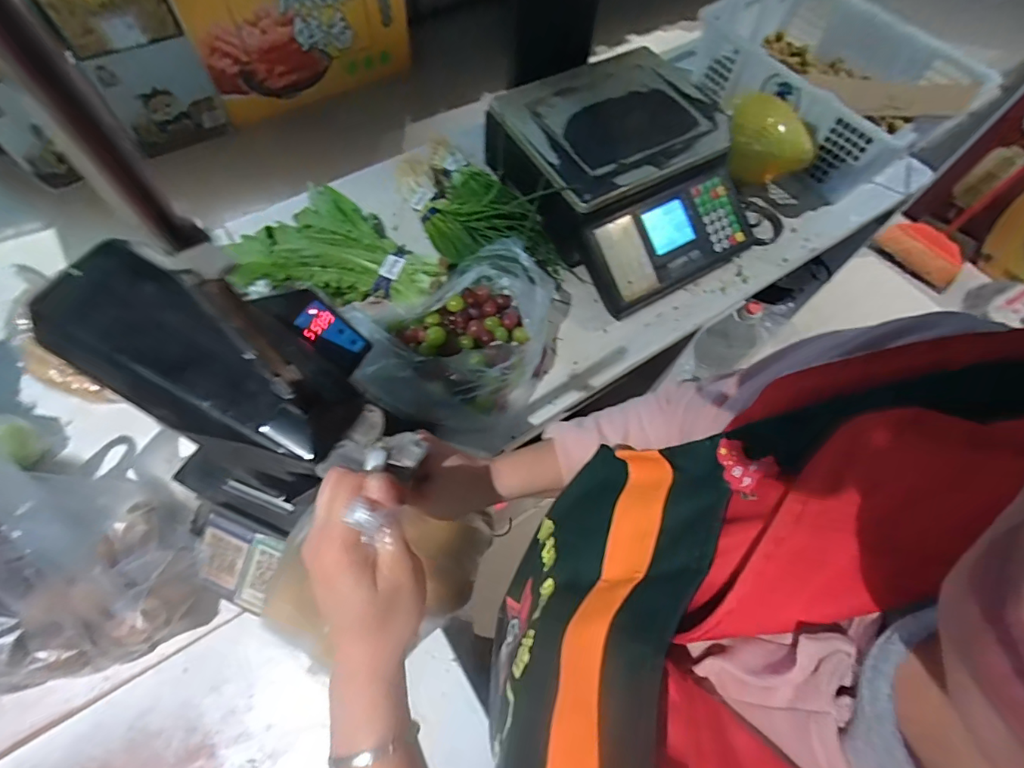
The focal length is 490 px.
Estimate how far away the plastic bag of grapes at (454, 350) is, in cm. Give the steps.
Edges: (341, 310), (567, 310)
True size ≈ 34.8 cm
Size in pixels = 567 − 341 = 226 px
Depth = focal length × true size / size in pixels = 490 × 34.8 / 226 = 75.5 cm
